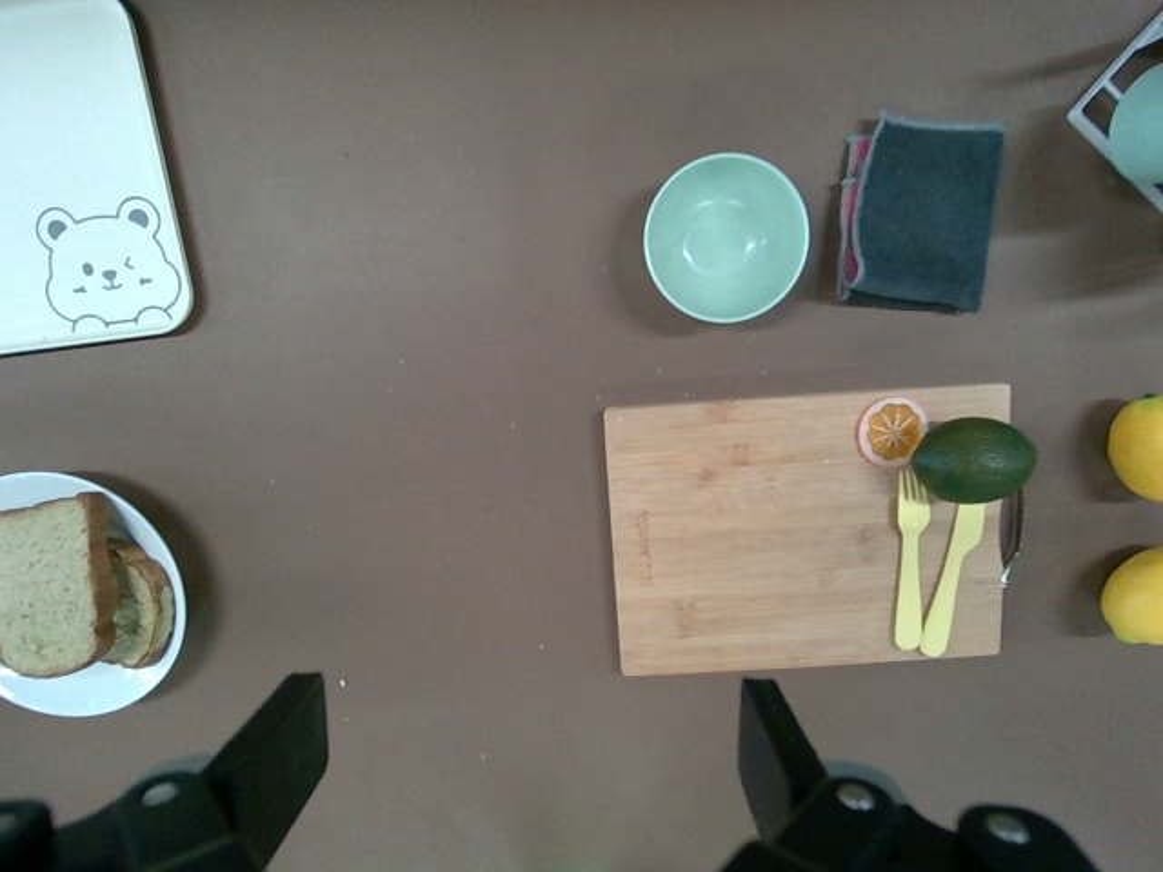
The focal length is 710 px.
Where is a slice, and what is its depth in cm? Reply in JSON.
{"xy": [59, 589], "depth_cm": 56.8}
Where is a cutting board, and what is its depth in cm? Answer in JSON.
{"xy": [753, 522], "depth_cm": 59.0}
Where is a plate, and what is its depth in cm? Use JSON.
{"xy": [102, 689], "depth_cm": 63.1}
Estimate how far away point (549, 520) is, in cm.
61.0
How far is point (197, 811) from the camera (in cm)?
10.2
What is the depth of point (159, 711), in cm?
65.8
